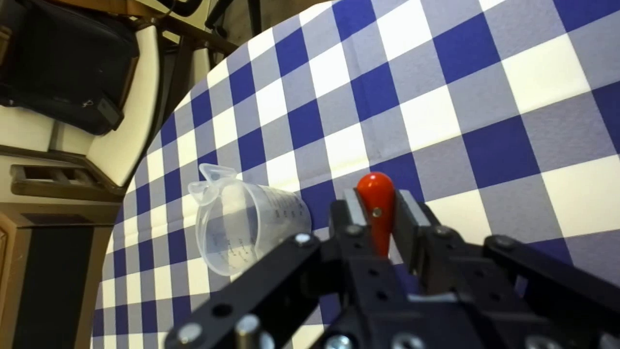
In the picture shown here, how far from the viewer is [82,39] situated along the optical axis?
3.048 feet

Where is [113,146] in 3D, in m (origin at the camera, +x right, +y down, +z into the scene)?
(-0.580, -0.082, 1.054)

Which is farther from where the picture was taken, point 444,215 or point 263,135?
point 263,135

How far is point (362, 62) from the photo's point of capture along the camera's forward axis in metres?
0.339

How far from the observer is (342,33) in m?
0.357

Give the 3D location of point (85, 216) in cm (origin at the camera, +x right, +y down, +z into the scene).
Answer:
(-65.5, 12.6, 104.4)

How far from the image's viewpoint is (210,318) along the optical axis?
8.7 cm

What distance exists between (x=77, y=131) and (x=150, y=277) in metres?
0.948

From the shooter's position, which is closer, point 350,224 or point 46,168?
point 350,224

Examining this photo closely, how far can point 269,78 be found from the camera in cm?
41.3

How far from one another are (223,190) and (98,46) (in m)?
0.863

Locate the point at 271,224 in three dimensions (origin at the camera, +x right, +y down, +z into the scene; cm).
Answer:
(-3.1, 4.1, 29.5)

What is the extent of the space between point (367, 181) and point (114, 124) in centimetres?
108.5

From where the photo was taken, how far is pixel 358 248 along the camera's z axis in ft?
0.387

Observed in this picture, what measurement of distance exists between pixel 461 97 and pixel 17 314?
3.726 feet

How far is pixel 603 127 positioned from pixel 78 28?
1.090 metres

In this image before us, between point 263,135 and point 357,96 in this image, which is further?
point 263,135

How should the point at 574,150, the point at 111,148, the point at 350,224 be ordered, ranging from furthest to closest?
the point at 111,148, the point at 574,150, the point at 350,224

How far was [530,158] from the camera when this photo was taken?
24.9 centimetres

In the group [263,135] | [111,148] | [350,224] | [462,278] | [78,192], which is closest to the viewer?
[462,278]

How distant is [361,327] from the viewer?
0.083 meters

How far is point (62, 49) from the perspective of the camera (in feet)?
3.106

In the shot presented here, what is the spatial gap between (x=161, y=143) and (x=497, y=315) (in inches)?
21.28
